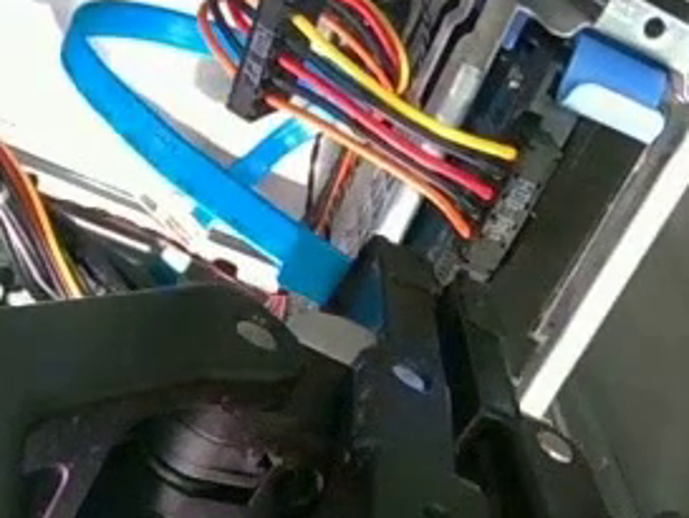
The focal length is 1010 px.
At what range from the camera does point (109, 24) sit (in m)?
0.184

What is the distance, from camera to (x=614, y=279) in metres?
0.179

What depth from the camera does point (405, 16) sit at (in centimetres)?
27.1

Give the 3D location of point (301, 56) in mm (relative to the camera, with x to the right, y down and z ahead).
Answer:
(-7, -33, 171)

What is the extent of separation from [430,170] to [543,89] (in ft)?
0.074

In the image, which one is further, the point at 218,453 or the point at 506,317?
the point at 506,317

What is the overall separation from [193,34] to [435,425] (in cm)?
11.8

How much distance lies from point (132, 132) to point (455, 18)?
0.081 meters

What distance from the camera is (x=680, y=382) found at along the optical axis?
10.10 inches

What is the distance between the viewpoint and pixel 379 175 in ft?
0.703

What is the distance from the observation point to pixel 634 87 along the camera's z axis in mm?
163

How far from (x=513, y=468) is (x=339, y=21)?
0.393 ft

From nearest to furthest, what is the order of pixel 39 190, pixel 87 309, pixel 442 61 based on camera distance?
1. pixel 87 309
2. pixel 442 61
3. pixel 39 190

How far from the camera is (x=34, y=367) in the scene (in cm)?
8.8

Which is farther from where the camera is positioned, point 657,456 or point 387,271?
point 657,456

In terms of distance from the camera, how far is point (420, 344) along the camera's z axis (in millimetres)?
127

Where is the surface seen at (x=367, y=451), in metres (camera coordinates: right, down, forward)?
(0.002, 0.019, 0.096)

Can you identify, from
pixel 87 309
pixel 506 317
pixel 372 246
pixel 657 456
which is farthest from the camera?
pixel 657 456

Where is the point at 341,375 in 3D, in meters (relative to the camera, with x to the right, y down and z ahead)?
(0.000, 0.014, 0.118)

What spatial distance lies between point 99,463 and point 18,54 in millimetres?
249

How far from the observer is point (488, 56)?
17.3cm

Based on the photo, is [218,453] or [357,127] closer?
[218,453]

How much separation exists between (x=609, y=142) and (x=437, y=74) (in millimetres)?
52
